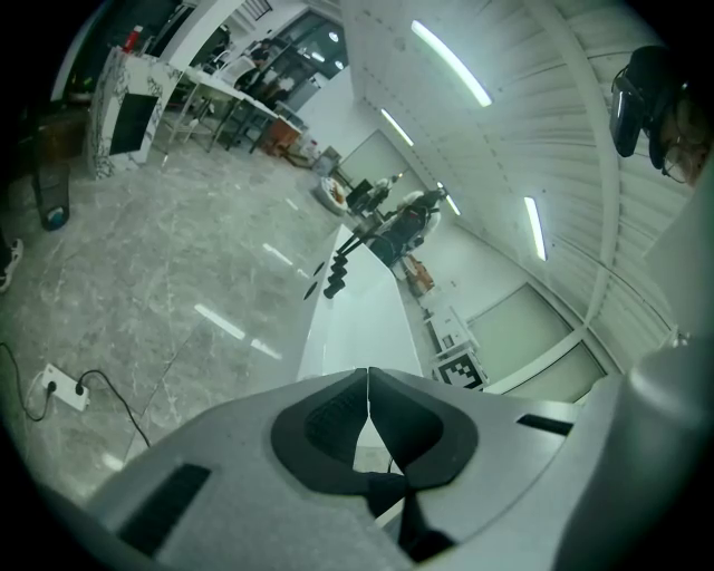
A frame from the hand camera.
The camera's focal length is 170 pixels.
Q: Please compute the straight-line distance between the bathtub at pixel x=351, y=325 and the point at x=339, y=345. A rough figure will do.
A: approx. 266 mm
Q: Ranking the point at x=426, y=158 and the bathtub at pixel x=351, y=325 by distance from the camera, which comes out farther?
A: the point at x=426, y=158
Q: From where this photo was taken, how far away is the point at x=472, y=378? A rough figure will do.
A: approx. 206 mm
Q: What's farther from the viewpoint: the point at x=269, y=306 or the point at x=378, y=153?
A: the point at x=378, y=153
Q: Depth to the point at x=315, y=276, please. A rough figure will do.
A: approx. 910 mm
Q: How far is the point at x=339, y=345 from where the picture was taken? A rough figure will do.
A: approx. 1164 mm
